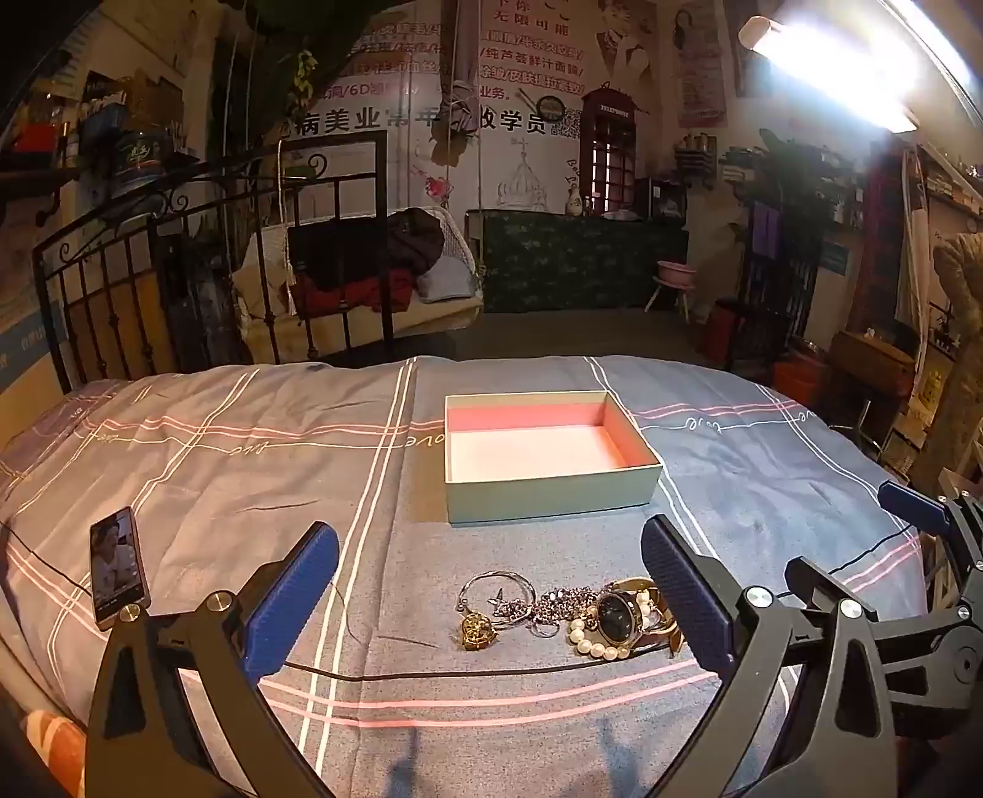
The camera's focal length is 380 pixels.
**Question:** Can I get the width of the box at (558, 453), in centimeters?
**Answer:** Around 22.4 cm

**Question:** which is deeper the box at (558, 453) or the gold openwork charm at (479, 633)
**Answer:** The box

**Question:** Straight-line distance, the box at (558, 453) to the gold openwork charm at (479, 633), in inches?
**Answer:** Around 9.5 in

